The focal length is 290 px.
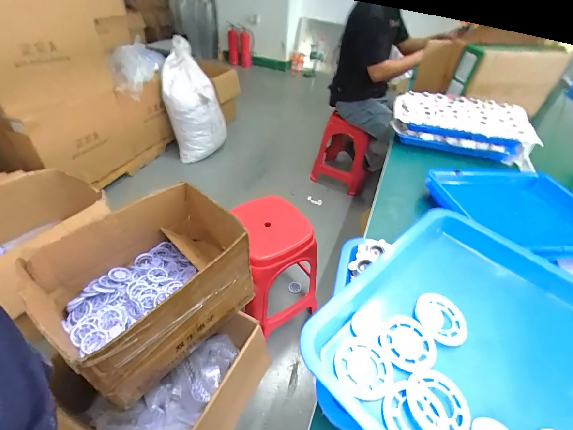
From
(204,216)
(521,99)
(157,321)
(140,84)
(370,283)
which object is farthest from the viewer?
(140,84)

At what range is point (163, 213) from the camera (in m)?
0.842

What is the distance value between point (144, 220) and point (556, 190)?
1083 millimetres

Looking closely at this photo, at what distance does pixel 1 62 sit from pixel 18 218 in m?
0.676

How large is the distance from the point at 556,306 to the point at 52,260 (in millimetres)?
924

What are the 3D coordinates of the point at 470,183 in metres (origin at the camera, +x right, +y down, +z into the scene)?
(0.465, -0.080, 0.740)

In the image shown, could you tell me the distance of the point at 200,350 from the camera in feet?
3.176

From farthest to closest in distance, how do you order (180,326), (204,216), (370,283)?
1. (204,216)
2. (180,326)
3. (370,283)

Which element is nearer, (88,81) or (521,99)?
(521,99)

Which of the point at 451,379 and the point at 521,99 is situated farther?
the point at 521,99

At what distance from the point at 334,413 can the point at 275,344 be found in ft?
2.935

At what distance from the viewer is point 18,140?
1276 mm

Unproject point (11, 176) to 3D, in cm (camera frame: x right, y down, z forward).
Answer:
(-110.0, -15.2, 117.4)

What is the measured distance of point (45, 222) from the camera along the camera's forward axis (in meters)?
1.239

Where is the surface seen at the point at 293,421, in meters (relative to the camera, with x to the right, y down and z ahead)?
(0.023, 0.675, 0.958)

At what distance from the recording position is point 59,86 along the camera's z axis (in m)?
1.377

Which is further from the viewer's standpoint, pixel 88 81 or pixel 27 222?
pixel 88 81

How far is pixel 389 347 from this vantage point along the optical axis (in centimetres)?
31.7

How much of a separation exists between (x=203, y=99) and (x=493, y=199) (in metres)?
1.535

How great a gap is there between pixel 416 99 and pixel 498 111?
248 millimetres

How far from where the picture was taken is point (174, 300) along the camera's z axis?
579 mm

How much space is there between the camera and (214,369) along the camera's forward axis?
88.3 cm

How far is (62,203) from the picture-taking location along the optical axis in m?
1.219
